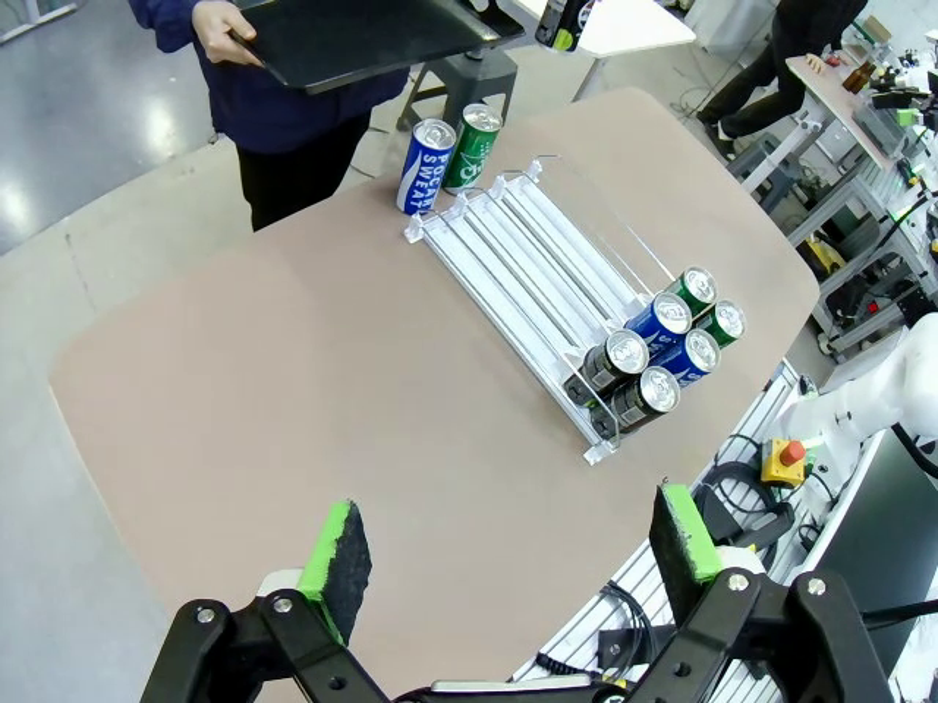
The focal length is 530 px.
### where is the Pepsi can @ <663, 322> relative to the silver-topped can @ <617, 359> in camera left/right, up/down, forward/back terms?
Right 5.7 centimetres, up 4.0 centimetres, forward 1.5 centimetres.

### Quick one: the silver-topped can @ <617, 359> narrower than 3.5 centimetres?
No.

